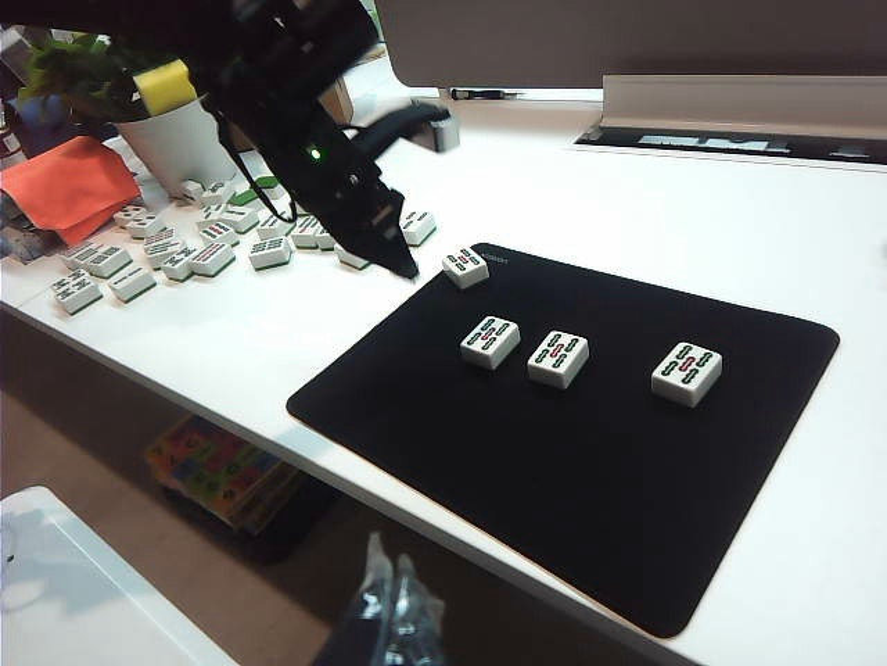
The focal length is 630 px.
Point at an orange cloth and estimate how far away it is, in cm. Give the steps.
Pixel: (75, 183)
Endpoints: (28, 217), (109, 150)
Size in the image = √((109 − 28)² + (217 − 150)²) = 105 px
Actual size ≈ 15.5 cm
Distance from the camera = focal length × actual size / size in the image = 630 × 15.5 / 105 = 93.0 cm
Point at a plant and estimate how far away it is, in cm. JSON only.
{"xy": [88, 70], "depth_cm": 86.3}
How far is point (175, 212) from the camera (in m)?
0.956
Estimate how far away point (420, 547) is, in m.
1.271
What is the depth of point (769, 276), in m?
0.556
